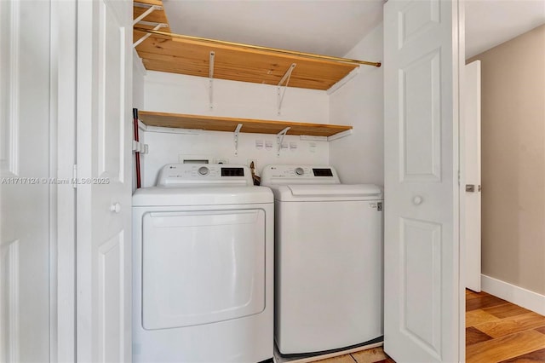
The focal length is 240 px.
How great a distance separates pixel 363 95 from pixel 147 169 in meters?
1.78

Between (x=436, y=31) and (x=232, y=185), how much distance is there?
56.6 inches

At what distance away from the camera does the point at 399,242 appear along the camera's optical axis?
1.28 meters

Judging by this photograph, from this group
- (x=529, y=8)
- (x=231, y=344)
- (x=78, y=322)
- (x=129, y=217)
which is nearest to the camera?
(x=78, y=322)

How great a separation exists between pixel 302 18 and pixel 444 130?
3.85 feet

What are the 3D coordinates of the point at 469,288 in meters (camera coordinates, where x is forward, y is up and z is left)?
(2.18, -0.98, -1.80)

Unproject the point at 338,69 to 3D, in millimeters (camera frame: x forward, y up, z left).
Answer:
(1867, 877, -517)

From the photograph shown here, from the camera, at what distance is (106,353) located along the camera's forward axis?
29.7 inches

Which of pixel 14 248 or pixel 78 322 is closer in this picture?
pixel 14 248

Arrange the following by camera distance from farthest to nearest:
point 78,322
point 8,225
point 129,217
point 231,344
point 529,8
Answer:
point 529,8
point 231,344
point 129,217
point 78,322
point 8,225

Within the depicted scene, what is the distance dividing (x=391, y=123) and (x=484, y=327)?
1537 mm

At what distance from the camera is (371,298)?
1.43m

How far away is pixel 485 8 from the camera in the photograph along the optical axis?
1.53m

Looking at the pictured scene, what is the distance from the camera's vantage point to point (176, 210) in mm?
1146

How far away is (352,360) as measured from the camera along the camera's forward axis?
4.44 feet

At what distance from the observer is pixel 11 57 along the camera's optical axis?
1.72 ft

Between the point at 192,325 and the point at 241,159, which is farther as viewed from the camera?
the point at 241,159

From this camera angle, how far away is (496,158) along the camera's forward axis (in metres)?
2.05

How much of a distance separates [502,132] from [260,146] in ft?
6.74

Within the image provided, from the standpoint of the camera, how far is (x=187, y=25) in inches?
66.1

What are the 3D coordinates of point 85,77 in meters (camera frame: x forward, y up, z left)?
(0.64, 0.28, 0.50)

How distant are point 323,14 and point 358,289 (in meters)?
1.74

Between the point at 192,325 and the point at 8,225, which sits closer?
the point at 8,225
